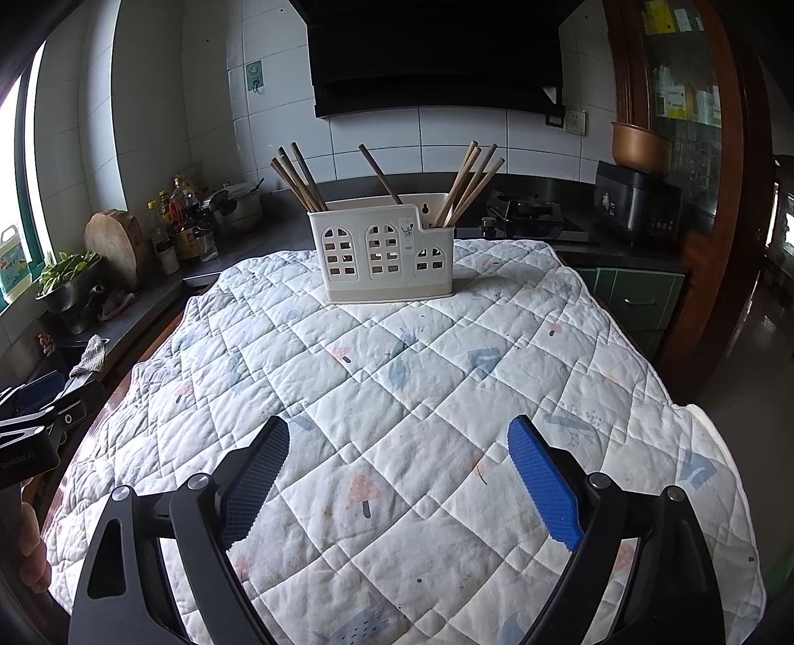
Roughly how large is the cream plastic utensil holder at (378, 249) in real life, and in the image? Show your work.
Physical span: about 18.4 cm
Opposite edges: (318, 253), (452, 244)
Apparent span = sqrt((452 - 318)^2 + (253 - 244)^2) = 134 px
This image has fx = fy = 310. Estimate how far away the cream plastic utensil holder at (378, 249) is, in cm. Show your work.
Distance from the camera = focal length * physical span / apparent span = 310 * 18.4 / 134 = 42.6 cm
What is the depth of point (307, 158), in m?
0.986
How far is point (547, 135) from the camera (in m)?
0.872
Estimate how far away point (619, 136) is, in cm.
59.0
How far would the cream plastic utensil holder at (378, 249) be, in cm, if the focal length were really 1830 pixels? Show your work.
Distance from the camera = focal length * physical span / apparent span = 1830 * 18.4 / 134 = 251.3 cm
